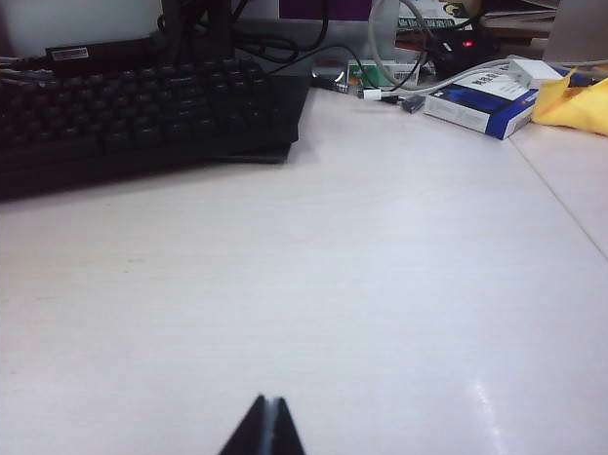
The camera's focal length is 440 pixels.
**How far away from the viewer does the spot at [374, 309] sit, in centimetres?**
27.6 centimetres

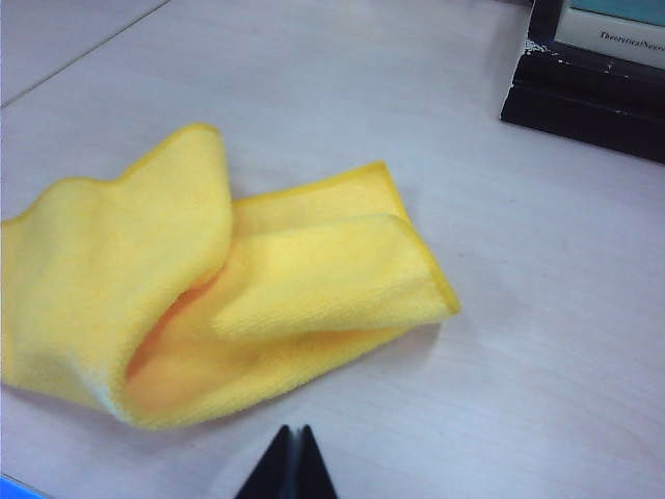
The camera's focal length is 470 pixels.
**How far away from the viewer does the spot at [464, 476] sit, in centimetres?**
18.6 centimetres

